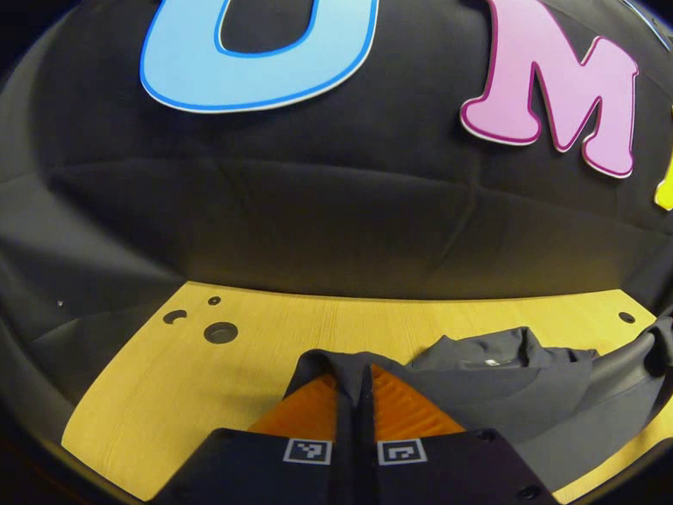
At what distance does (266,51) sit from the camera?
0.22 meters

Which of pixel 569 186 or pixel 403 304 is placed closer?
pixel 569 186

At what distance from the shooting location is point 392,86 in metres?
0.24

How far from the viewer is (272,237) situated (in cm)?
39.5

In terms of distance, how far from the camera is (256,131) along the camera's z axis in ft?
0.92

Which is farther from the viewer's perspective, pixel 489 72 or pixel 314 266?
pixel 314 266

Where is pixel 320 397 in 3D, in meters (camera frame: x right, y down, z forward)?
(-0.008, 0.072, 0.105)

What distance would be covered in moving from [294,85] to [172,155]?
19.1 centimetres

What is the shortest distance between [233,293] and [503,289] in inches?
19.79

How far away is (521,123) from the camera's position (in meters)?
0.25

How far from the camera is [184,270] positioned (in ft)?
1.53

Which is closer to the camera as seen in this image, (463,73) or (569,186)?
(463,73)

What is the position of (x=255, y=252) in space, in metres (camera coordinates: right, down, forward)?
(-0.128, 0.001, 0.421)

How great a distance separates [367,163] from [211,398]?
37.1 cm

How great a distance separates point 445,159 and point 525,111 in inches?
5.35

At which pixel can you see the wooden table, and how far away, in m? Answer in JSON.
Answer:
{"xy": [195, 393], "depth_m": 0.262}

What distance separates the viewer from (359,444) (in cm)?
7.2

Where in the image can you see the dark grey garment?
(495, 377)

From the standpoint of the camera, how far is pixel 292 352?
14.17 inches
